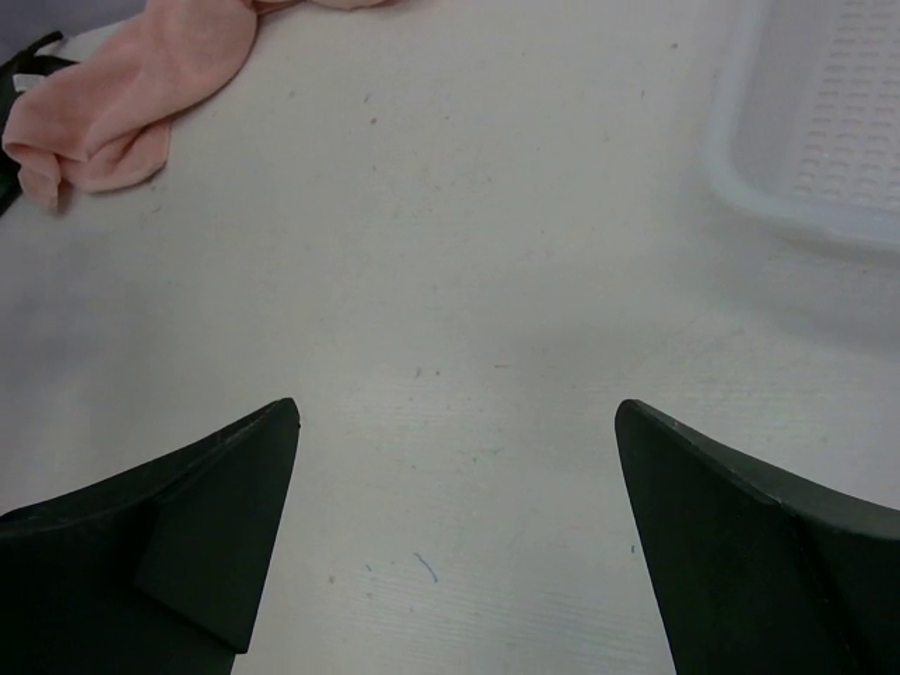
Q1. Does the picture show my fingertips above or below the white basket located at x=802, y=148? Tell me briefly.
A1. In the picture, the fingertips are below the white basket located at x=802, y=148.

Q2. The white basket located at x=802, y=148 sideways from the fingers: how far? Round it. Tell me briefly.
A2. 8 inches to the right, roughly.

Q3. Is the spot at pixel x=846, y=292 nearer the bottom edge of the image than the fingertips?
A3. No.

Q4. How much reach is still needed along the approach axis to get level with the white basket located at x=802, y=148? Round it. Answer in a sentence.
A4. The white basket located at x=802, y=148 is 9 inches ahead.

